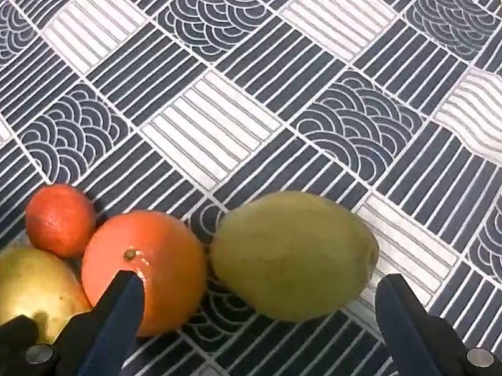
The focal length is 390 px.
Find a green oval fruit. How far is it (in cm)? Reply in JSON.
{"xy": [293, 254], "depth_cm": 16.4}
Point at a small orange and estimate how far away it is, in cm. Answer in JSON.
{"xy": [58, 212], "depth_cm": 19.5}
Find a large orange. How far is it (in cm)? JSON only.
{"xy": [155, 245], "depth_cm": 17.3}
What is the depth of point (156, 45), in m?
0.286
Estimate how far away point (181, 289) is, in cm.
17.2
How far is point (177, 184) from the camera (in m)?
0.245
